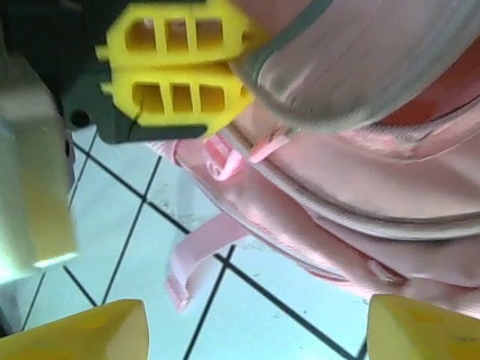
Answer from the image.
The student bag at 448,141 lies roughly 3 in from the fingertips.
